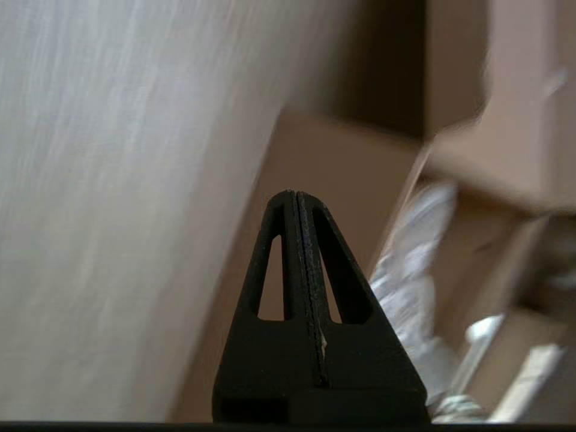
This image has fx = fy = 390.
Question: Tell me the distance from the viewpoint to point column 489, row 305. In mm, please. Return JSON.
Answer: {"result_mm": 467}

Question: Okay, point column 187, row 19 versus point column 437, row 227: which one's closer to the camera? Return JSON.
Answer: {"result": "point column 187, row 19"}

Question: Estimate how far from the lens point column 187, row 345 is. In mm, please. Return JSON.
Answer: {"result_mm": 334}

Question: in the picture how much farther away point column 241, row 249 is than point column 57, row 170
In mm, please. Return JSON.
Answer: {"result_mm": 110}

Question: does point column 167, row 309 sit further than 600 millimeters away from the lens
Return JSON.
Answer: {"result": false}

